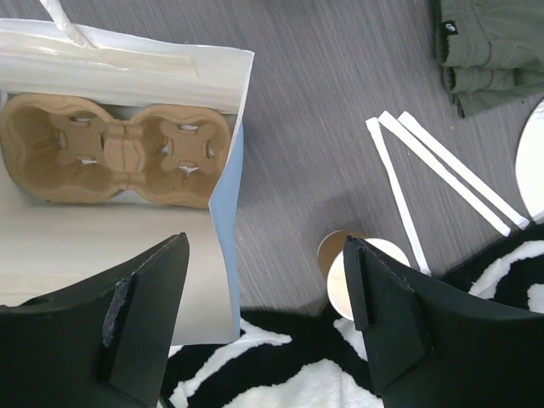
[request] How far is the spot at pixel (25, 365) from the spot at pixel (488, 255)? Use cm.
[reply] 49.8 cm
[request] Work out how much farther the spot at pixel (175, 348) lies from the camera than the spot at pixel (25, 365) does. Use cm.
[reply] 35.0 cm
[request] What distance separates the spot at pixel (322, 365) from the camera? Use cm.
[reply] 34.7 cm
[request] Which is nearer in depth, the spot at pixel (488, 255) or the spot at pixel (288, 34)?
[reply] The spot at pixel (288, 34)
[request] distance camera the spot at pixel (514, 27)
Use cm.
[reply] 35.5 cm
[request] Can you tell how far the spot at pixel (523, 71) is from the camera? Use cm.
[reply] 37.7 cm
